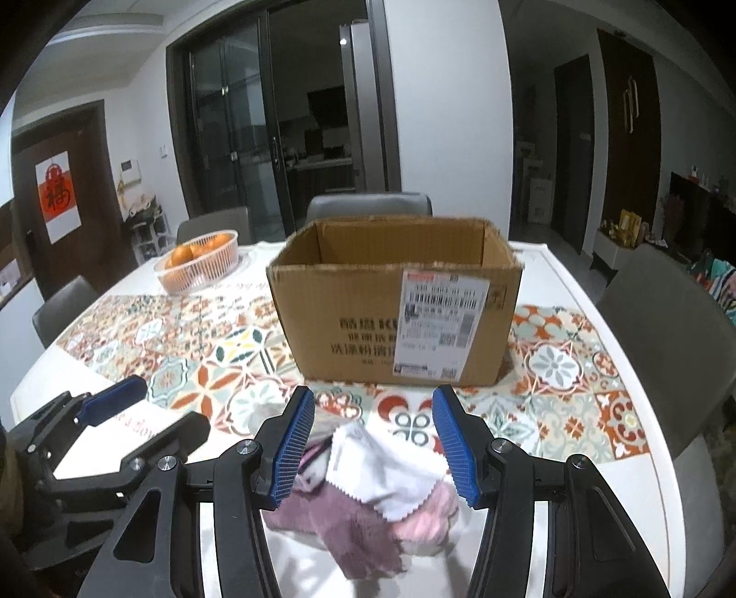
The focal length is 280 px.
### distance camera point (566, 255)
226.1 centimeters

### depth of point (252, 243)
84.3 centimeters

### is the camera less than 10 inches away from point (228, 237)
No

